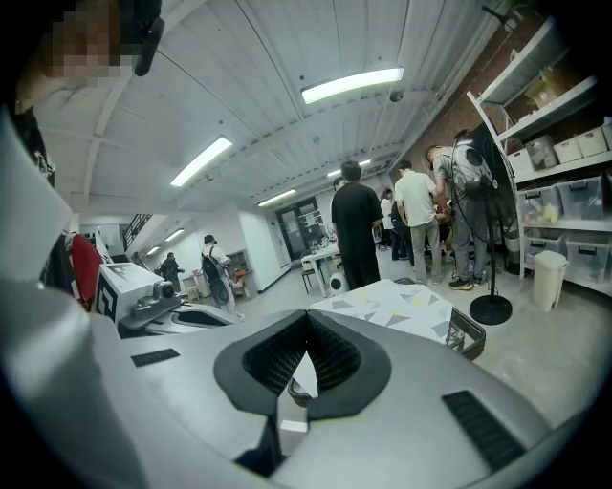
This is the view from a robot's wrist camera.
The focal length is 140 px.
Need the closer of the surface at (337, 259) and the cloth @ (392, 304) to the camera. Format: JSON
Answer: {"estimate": "cloth @ (392, 304)"}
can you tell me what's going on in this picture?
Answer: a fisheye view from a gripper shows several people standing around a bright workshop-like room with white shelves, tables and long ceiling lights.
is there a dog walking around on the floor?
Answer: no, there's no dog in view.
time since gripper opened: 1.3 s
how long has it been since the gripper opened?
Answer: 1.3 seconds
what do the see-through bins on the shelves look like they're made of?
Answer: clear plastic
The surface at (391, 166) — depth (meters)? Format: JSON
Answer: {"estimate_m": 4.14}
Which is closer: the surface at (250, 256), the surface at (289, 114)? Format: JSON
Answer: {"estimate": "surface at (289, 114)"}
